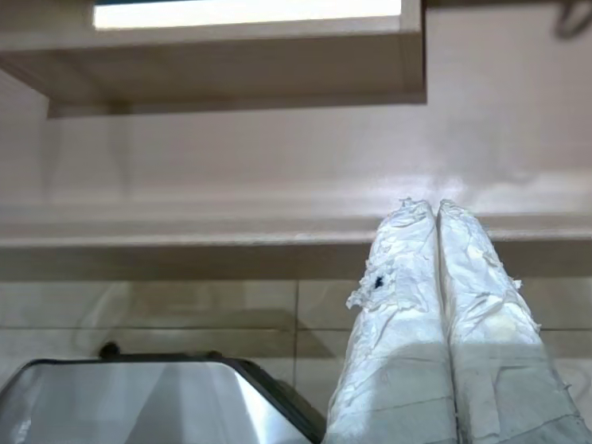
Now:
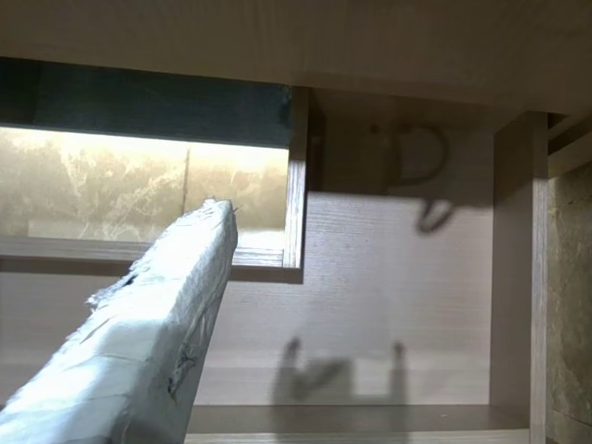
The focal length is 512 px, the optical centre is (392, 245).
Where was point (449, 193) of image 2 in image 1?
out of view
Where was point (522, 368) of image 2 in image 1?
out of view
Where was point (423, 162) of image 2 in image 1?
out of view
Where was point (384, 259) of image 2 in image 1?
[518, 72]
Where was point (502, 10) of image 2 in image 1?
out of view
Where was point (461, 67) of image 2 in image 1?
out of view
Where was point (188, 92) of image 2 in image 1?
out of view
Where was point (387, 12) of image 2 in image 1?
out of view
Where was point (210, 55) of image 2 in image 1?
out of view
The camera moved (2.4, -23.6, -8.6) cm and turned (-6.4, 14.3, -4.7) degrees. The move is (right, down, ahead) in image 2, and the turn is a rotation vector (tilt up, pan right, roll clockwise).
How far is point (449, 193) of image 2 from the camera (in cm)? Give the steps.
Match in image 1: out of view, so can't triangulate
Estimated depth ≈ 60.6 cm
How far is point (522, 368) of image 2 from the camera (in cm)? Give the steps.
Match in image 1: out of view, so can't triangulate
Estimated depth ≈ 52.2 cm
